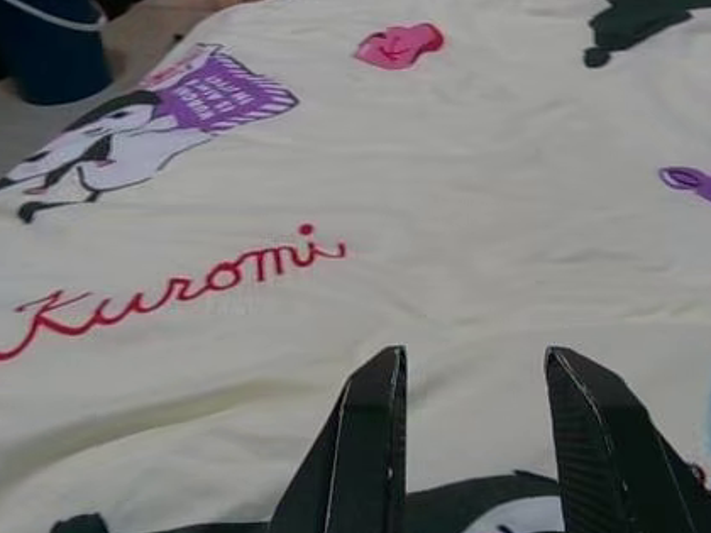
Prompt: So how far is the spot at (442, 518) from the spot at (176, 486) (centimetres)?
Response: Approx. 8.6 cm

Prompt: What depth would a depth sensor at the camera report for the spot at (642, 464) (centimetres)?
Response: Approx. 7.7 cm

Prompt: Which sits closer to the camera, the spot at (442, 518) or the spot at (134, 493), in this frame?
Response: The spot at (442, 518)

Prompt: Compare the depth of the spot at (176, 486) and the spot at (105, 318). Which is farther?
Response: The spot at (105, 318)

